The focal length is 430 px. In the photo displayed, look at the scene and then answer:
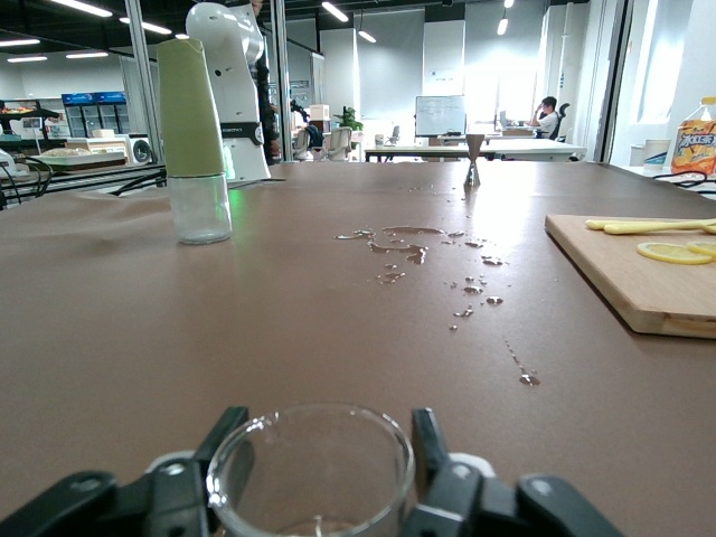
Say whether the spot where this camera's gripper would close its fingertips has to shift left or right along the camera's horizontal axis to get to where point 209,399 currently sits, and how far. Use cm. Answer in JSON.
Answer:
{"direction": "left", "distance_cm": 7.0}

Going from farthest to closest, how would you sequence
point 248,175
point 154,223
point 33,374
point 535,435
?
point 248,175 → point 154,223 → point 33,374 → point 535,435

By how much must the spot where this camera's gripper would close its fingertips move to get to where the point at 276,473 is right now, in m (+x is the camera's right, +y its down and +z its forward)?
(-0.017, 0.008, -0.020)

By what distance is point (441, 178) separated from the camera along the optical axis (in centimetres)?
112.4

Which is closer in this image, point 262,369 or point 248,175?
point 262,369

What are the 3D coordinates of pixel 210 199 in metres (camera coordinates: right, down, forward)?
(-0.186, -0.088, 0.537)

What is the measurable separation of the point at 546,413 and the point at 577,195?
75.2 centimetres

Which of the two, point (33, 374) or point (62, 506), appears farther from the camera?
point (33, 374)

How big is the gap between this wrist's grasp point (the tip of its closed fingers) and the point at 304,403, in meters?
0.066

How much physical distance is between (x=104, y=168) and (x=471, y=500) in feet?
6.675

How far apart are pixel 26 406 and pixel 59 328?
0.106 m

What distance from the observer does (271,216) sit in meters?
0.700

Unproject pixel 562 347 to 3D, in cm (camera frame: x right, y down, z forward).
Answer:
(12.9, 4.9, 27.7)

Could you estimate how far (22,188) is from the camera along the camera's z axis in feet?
4.451

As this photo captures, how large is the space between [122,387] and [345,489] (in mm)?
160

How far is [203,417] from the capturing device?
0.217 meters

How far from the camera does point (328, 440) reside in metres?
0.146

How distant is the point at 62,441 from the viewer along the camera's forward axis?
202 mm

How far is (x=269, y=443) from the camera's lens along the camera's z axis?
0.140m

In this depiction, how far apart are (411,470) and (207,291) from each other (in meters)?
0.300

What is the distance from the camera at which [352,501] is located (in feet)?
0.497

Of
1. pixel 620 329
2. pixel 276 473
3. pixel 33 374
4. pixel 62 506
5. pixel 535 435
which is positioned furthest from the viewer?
pixel 620 329

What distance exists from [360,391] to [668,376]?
0.174m

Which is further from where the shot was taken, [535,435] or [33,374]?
[33,374]

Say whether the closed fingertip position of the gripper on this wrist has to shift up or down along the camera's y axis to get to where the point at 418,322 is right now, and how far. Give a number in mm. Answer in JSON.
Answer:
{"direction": "up", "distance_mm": 22}

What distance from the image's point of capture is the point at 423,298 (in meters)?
0.361

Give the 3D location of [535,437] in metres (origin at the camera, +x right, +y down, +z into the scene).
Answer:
(0.080, 0.077, 0.198)
